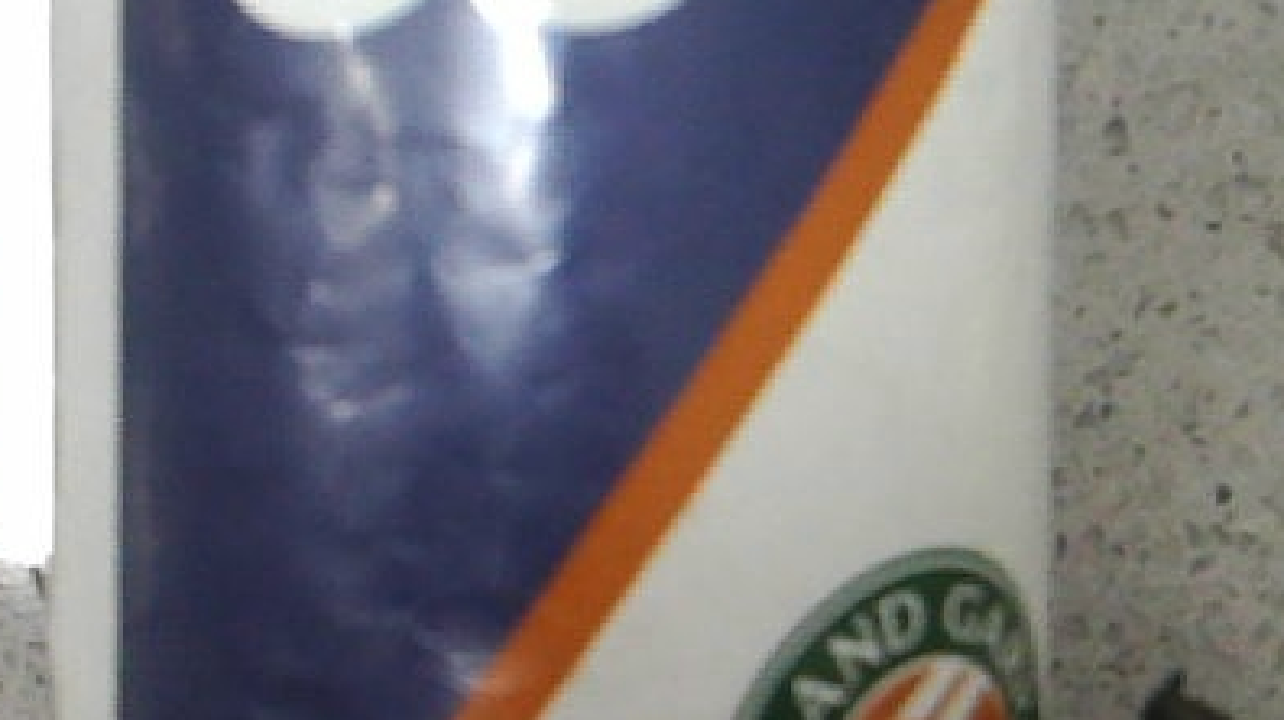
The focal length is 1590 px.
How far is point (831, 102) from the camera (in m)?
0.076
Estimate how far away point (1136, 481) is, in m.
0.165
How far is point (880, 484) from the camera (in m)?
0.079
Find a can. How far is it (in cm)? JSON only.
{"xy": [539, 312], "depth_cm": 7.4}
